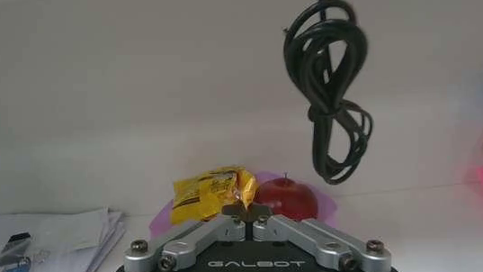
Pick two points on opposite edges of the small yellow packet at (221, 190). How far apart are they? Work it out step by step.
Physical size ~ 10.2 cm
Opposite edges: (173, 206), (255, 180)
Size in pixels = sqrt((255 - 173)**2 + (206 - 180)**2) = 86 px
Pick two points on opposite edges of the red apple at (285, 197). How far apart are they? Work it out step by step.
Physical size ~ 7.0 cm
Opposite edges: (260, 185), (317, 212)
Size in pixels = sqrt((317 - 260)**2 + (212 - 185)**2) = 63 px
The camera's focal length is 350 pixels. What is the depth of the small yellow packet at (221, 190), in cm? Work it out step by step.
Depth = focal length * physical size / size in pixels = 350 * 10.2 / 86 = 41.5 cm
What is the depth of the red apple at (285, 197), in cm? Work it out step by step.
Depth = focal length * physical size / size in pixels = 350 * 7.0 / 63 = 38.9 cm
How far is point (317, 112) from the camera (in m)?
0.202
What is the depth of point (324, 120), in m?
0.205
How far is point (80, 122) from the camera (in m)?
0.494
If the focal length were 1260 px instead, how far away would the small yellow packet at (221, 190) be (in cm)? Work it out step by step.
Depth = focal length * physical size / size in pixels = 1260 * 10.2 / 86 = 149.4 cm
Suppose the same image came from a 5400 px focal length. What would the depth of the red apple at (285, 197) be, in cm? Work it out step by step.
Depth = focal length * physical size / size in pixels = 5400 * 7.0 / 63 = 600.0 cm
